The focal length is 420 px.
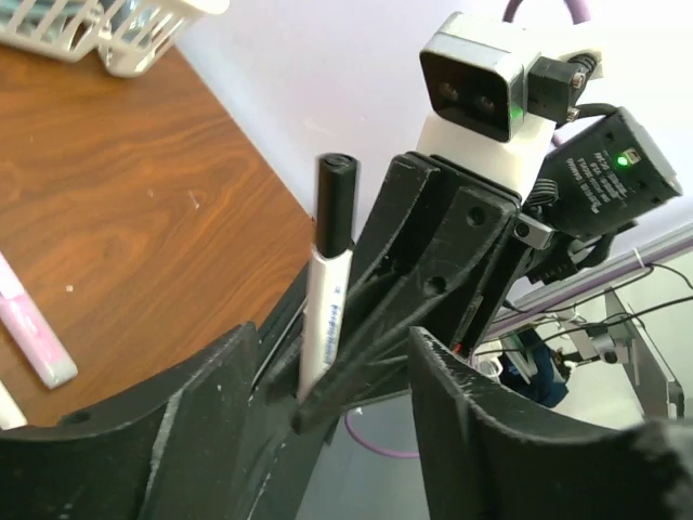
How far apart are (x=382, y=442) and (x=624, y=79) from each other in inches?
24.88

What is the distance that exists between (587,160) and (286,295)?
1.494 ft

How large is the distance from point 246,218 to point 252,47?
1.064 feet

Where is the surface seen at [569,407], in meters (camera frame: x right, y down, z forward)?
(1.249, 0.835, 2.423)

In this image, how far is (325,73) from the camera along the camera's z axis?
711mm

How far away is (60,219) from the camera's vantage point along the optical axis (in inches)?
15.26

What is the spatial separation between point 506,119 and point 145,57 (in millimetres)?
516

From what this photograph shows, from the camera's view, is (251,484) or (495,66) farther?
(251,484)

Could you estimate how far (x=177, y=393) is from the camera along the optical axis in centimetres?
8.4

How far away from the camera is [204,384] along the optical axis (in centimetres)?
9.3

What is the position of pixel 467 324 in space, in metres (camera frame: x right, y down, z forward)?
(0.055, 0.030, 0.205)

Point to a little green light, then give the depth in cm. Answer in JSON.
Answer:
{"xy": [626, 161], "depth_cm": 20.6}

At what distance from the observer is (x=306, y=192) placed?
806 mm

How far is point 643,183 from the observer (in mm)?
205

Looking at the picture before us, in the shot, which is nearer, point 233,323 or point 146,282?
point 146,282

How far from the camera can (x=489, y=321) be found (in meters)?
0.210

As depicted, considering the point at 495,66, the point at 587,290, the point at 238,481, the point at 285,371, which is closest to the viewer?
the point at 495,66

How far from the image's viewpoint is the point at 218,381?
102 mm
